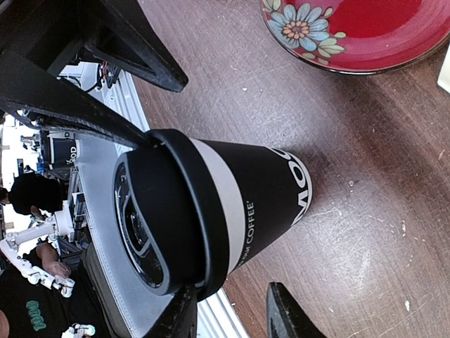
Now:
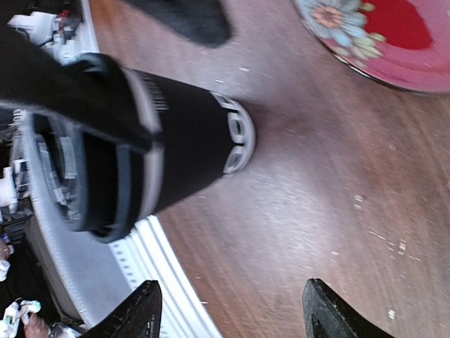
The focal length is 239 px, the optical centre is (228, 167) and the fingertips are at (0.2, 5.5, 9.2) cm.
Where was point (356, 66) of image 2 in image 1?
[324, 66]
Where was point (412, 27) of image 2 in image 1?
[368, 17]
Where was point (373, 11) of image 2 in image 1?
[332, 14]
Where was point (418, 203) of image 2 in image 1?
[410, 180]
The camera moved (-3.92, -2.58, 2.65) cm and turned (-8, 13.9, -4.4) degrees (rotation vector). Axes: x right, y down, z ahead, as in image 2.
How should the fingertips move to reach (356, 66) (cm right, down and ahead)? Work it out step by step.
Same point in image 1: (324, 66)
Lens distortion: too large to triangulate
Depth by eye ≈ 11.2 cm
Right of the camera ≈ 7.1 cm
Down from the camera ≈ -5.6 cm
From the fingertips = (right, down, depth) - fingertips = (7.1, -5.6, 11.2) - (0.2, 5.5, 9.2) = (6.9, -11.1, 2.0) cm
Between the fingers? no
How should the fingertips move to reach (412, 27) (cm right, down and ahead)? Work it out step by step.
Same point in image 1: (368, 17)
Lens distortion: too large to triangulate
Depth by eye ≈ 9.7 cm
Right of the camera ≈ 11.1 cm
Down from the camera ≈ -8.4 cm
From the fingertips = (right, down, depth) - fingertips = (11.1, -8.4, 9.7) - (0.2, 5.5, 9.2) = (10.9, -13.9, 0.5) cm
Between the fingers? no
